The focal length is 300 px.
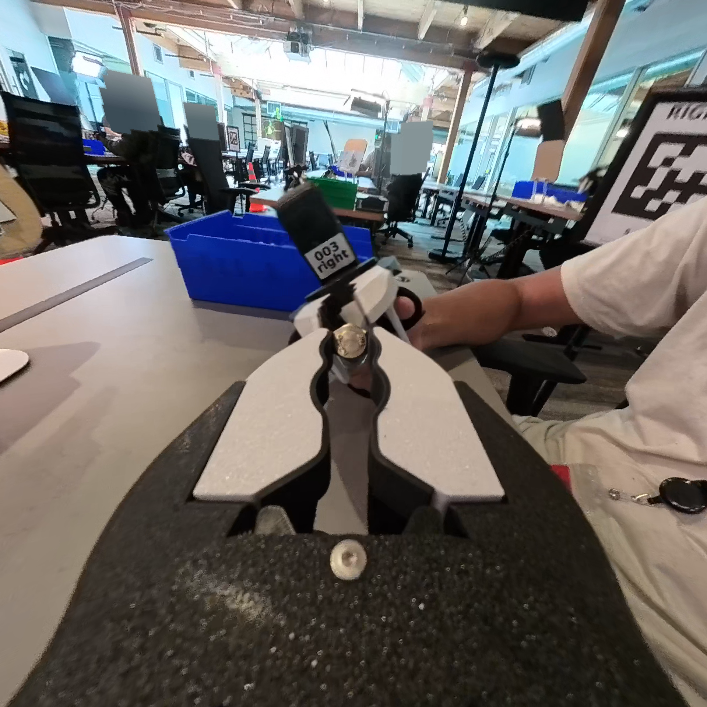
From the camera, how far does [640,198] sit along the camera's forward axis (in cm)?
64.3

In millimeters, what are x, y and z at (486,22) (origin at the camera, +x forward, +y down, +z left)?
(4378, -4883, -1959)

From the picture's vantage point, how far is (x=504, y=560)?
0.049m

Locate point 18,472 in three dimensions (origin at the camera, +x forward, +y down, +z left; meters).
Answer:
(0.208, 0.084, 0.235)

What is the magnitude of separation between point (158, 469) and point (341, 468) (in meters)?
0.191

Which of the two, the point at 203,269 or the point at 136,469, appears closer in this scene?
the point at 136,469

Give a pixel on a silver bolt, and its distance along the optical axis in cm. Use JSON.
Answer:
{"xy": [349, 338], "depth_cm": 12.8}

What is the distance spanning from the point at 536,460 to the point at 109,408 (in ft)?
1.074

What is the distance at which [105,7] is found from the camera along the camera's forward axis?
488.3 cm

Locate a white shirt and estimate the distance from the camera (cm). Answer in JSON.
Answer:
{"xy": [667, 383], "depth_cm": 32.9}

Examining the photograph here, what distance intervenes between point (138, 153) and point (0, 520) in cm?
387.8

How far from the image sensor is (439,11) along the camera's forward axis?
4.367 metres

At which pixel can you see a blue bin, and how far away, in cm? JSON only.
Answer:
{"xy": [237, 264], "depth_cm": 42.0}

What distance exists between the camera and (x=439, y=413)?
0.083 meters

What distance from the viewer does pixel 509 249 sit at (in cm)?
279.3

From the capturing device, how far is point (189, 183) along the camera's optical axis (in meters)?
4.027

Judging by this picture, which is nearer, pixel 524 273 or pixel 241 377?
pixel 241 377

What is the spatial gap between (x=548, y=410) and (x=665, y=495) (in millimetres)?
1404

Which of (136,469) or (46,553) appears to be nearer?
(46,553)

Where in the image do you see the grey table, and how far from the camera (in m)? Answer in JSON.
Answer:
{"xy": [115, 382], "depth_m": 0.293}

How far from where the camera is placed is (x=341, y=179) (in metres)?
2.641
